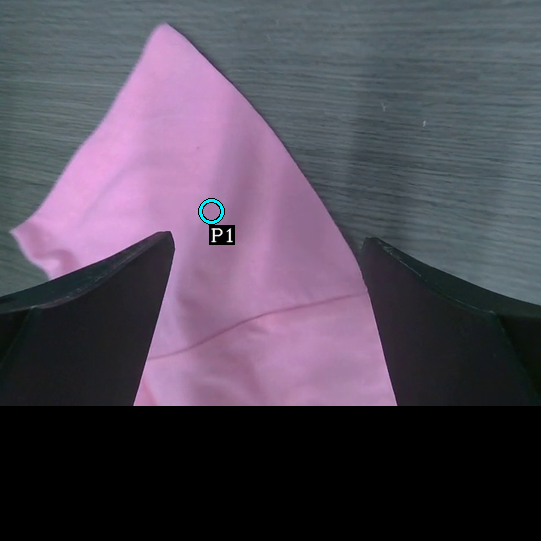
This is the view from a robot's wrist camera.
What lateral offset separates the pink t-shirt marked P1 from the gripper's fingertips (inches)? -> Left: 1.3 inches
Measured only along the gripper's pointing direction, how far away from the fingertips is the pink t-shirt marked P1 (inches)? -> ~1.6 inches
